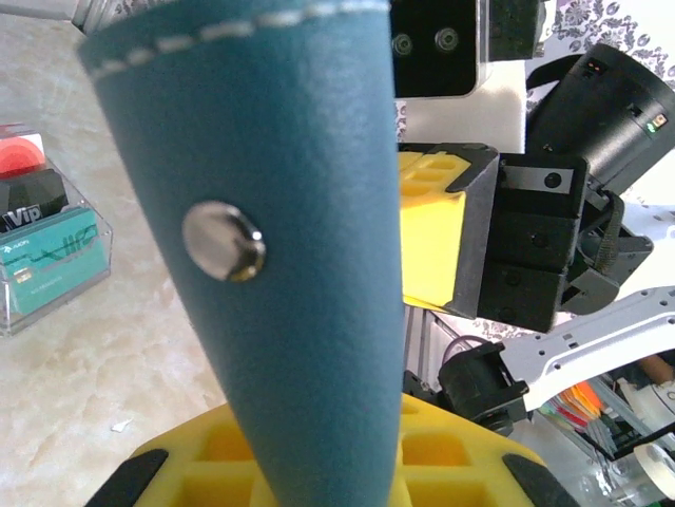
Okay, the surface at (x=576, y=48) versus the surface at (x=513, y=139): which one's closer to the camera? Answer: surface at (x=513, y=139)
Can you measure the surface at (x=496, y=249) to the surface at (x=251, y=436)? Answer in cm. Answer: 13.6
i need the depth for the surface at (x=61, y=138)
Answer in cm. Answer: 45.9
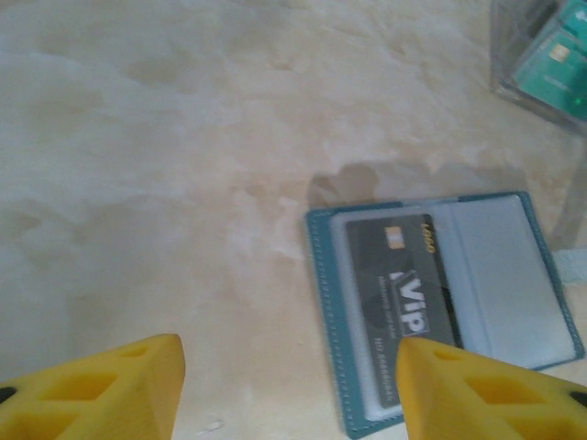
Okay, the surface at (x=520, y=347) versus the surface at (x=430, y=131): which one's closer to the camera? Answer: surface at (x=520, y=347)
Can you measure the surface at (x=520, y=347) to the surface at (x=511, y=80)? Answer in cm. Answer: 18.3
i need the depth for the surface at (x=382, y=219)
Answer in cm. Answer: 18.2
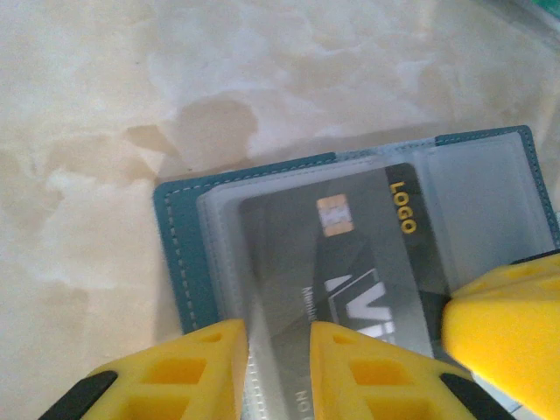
Okay, the surface at (x=264, y=355) versus the surface at (x=321, y=94): which one's closer to the camera? Answer: surface at (x=264, y=355)
Can you measure the surface at (x=264, y=355) to the surface at (x=132, y=45)? Answer in cm. Answer: 9.7
i need the depth for the surface at (x=394, y=124)
Answer in cm. Answer: 13.7
